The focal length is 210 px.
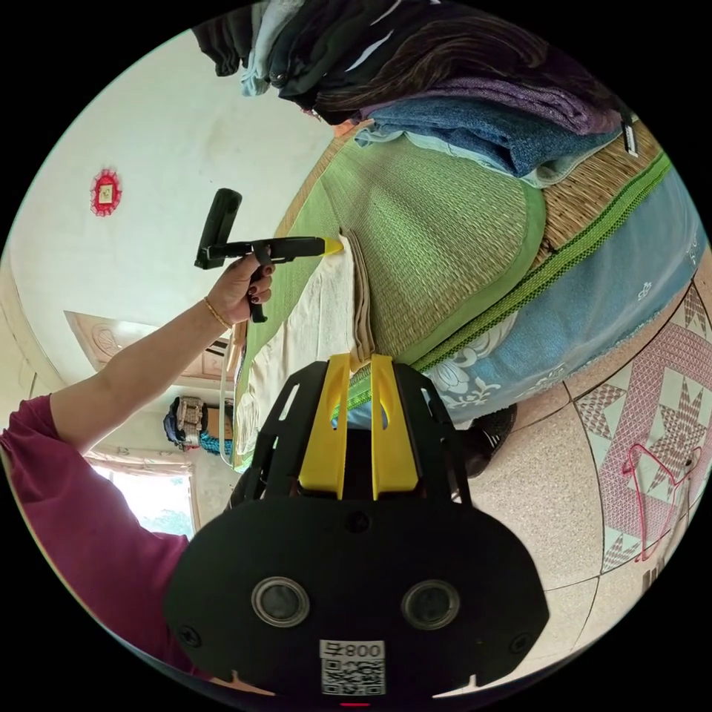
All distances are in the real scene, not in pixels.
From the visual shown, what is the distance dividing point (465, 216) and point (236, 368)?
1561 millimetres

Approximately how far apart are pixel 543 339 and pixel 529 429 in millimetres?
653

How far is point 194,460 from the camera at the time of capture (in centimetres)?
264.0

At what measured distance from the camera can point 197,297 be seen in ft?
4.21

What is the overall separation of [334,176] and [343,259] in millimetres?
466

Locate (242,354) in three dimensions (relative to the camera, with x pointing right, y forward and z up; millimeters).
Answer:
(-760, 1230, 55)

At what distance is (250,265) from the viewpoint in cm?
24.5

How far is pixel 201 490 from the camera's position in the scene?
2494mm

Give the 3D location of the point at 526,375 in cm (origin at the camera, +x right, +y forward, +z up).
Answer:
(18.9, 19.0, -1.4)

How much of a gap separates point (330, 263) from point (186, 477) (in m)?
4.07

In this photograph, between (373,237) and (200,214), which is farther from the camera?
(200,214)

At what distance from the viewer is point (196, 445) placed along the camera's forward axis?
257.1 cm

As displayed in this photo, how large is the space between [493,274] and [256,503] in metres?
0.21

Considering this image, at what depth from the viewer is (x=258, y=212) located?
0.93 meters

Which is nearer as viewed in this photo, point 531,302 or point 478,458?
point 531,302

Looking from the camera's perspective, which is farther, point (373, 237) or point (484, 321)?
point (373, 237)

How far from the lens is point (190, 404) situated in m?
2.36

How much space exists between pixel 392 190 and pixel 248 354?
3.576 ft

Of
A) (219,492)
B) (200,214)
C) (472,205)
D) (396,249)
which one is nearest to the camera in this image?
(472,205)

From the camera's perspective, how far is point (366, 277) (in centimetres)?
27.8

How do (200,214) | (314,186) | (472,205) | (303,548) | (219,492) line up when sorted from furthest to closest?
(219,492), (200,214), (314,186), (472,205), (303,548)

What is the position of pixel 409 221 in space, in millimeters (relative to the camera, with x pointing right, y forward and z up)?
(65, 230, 184)

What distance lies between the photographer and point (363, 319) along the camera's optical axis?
250 mm
